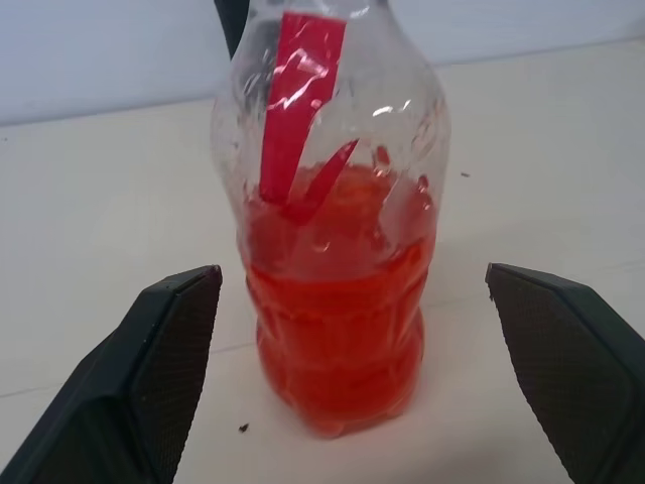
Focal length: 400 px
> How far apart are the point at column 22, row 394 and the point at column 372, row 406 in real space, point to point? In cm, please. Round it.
16 centimetres
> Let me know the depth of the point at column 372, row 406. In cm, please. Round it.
15 centimetres
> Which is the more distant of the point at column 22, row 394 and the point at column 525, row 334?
The point at column 22, row 394
